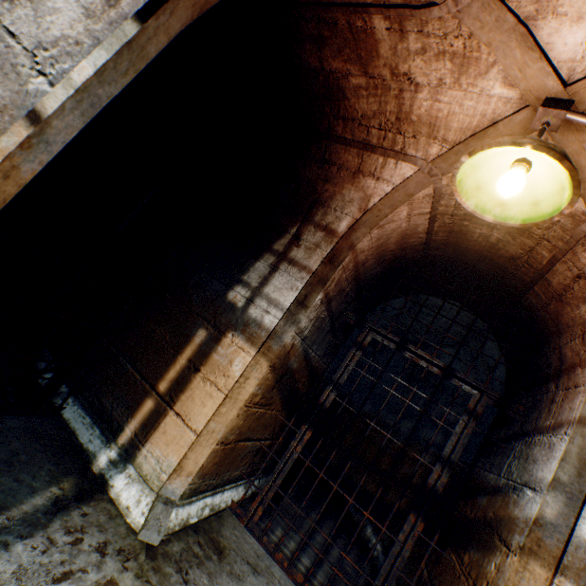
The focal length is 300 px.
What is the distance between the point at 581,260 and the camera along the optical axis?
1824 mm

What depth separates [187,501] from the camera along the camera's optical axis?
7.26ft

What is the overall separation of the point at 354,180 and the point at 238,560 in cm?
299

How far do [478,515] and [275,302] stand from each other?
2164 mm

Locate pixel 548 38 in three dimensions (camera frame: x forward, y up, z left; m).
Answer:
(1.22, 1.05, -1.05)

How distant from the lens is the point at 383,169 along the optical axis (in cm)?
218

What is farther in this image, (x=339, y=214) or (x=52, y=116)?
(x=339, y=214)

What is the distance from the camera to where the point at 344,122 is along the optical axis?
2.20m

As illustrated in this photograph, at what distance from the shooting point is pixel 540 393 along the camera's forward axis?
2.29 metres

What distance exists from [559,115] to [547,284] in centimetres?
130

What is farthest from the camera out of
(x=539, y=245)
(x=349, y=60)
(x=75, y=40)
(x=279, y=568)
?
(x=279, y=568)

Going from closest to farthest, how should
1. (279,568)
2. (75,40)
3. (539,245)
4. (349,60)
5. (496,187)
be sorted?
(75,40), (496,187), (349,60), (539,245), (279,568)

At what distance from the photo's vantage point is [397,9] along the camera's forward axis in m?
1.34

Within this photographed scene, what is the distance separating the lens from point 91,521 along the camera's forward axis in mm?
1790

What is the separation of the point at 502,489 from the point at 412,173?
2.27 meters

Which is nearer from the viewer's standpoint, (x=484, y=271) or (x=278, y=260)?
(x=278, y=260)

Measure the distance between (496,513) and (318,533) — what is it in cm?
225

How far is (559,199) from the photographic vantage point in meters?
1.26

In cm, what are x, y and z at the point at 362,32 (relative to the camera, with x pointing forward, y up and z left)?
(160, 140, -37)

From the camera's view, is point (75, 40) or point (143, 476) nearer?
point (75, 40)

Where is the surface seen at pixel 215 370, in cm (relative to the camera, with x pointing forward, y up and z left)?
(231, -58, 58)

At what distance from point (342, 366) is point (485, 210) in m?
1.94

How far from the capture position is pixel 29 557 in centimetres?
142
